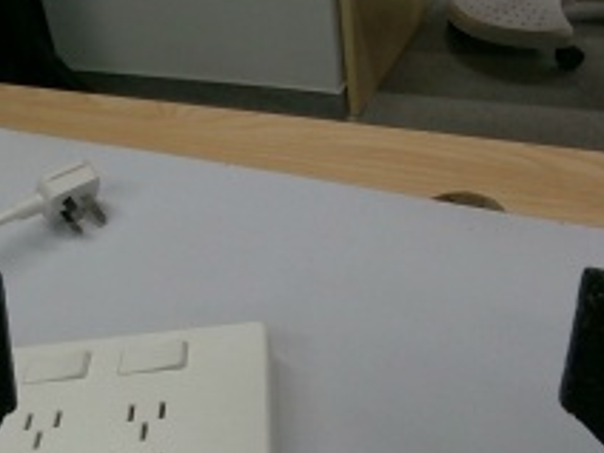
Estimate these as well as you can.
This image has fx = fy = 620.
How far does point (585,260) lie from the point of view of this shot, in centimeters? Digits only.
31.0

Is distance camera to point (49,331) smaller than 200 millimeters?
no

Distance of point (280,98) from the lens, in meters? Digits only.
1.581

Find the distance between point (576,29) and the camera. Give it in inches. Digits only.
69.5

